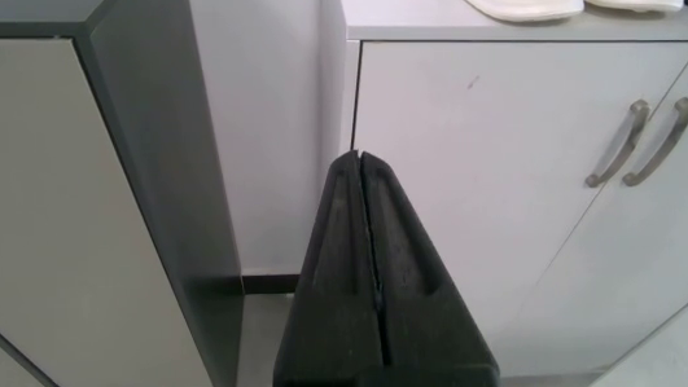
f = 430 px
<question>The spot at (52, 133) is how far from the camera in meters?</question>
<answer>It's roughly 0.339m from the lens.</answer>
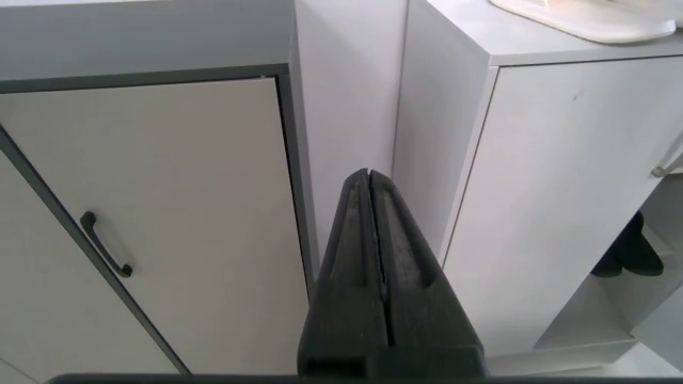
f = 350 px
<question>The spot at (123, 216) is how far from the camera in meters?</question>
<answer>It's roughly 0.354m from the lens.</answer>
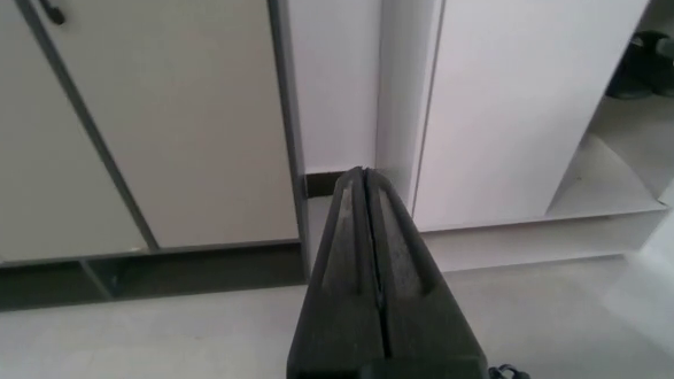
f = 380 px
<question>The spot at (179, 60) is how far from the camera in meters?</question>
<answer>It's roughly 0.411m from the lens.</answer>
